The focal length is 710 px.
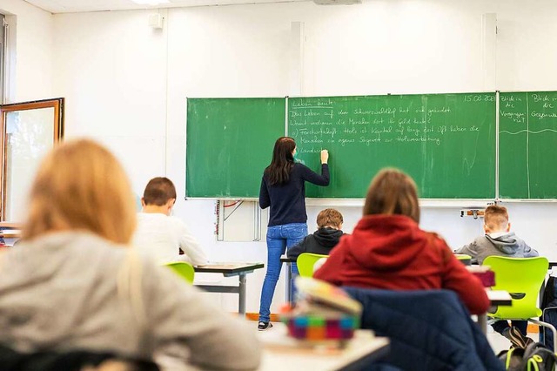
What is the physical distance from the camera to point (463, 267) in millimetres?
2279

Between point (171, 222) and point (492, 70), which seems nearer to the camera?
point (171, 222)

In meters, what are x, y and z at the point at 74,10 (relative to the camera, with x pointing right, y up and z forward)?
(-2.16, 1.85, 7.52)

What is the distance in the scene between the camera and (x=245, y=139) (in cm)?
675

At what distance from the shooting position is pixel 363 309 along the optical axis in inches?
77.4

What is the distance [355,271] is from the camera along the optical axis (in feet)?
7.25

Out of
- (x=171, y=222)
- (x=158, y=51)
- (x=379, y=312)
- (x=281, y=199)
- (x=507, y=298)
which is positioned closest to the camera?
(x=379, y=312)

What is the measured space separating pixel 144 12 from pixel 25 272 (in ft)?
21.6

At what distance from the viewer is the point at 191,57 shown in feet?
23.6

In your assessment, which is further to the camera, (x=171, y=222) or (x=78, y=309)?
(x=171, y=222)

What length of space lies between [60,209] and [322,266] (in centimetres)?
125

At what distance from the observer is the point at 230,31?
710cm

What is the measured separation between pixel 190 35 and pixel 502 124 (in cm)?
318

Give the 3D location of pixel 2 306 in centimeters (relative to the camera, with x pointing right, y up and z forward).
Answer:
(-44, -20, 115)

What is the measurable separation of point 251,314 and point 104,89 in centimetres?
279

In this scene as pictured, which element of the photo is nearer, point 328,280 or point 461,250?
point 328,280

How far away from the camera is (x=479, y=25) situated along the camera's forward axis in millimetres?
6508

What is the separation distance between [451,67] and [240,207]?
2.39 metres

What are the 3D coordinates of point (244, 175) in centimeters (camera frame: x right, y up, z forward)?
(-32, 9, 674)

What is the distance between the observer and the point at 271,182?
244 inches

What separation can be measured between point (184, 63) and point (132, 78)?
59 centimetres

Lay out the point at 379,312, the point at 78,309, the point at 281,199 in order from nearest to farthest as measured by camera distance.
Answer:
the point at 78,309 < the point at 379,312 < the point at 281,199

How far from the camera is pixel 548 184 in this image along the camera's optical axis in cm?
613
